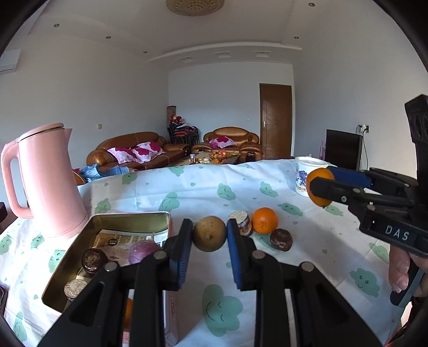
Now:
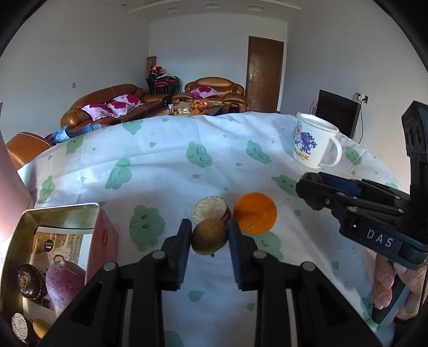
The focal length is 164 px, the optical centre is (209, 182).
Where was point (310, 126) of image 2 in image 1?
[305, 165]
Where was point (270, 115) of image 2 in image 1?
[277, 161]
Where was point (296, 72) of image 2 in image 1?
[305, 115]
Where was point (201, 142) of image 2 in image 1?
[227, 184]
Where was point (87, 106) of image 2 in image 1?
[113, 149]
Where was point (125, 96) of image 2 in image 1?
[148, 143]
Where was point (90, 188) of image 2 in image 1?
[146, 210]
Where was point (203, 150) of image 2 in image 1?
[229, 189]
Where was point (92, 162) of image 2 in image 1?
[146, 192]
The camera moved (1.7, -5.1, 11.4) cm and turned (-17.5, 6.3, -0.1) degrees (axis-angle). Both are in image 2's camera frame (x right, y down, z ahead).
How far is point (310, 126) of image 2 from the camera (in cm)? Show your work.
Same point in image 1: (305, 165)
Lens distortion: too large to triangulate
Estimated depth ≈ 24.9 cm
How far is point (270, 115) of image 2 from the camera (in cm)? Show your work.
Same point in image 1: (277, 161)
Lens distortion: too large to triangulate
Estimated depth ≈ 37.2 cm
